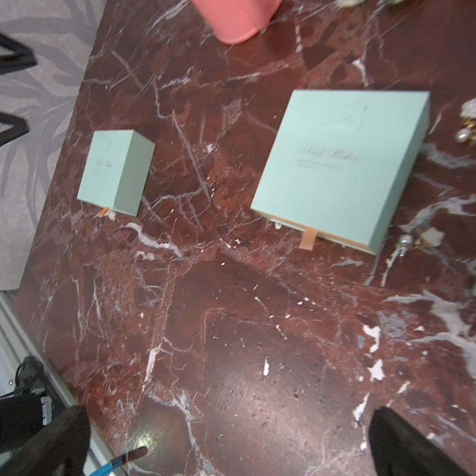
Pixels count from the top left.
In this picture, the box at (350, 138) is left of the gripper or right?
From what I can see, right.
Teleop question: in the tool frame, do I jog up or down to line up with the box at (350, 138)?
Move the gripper up.
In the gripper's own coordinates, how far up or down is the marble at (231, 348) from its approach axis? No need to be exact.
You'd move 10 centimetres down.
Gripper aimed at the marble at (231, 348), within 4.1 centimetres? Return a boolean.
False
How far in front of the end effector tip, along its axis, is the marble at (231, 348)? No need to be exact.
14 centimetres more.
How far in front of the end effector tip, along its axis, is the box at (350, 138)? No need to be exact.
14 centimetres from the fingertips.
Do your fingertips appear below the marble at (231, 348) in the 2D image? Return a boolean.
True.
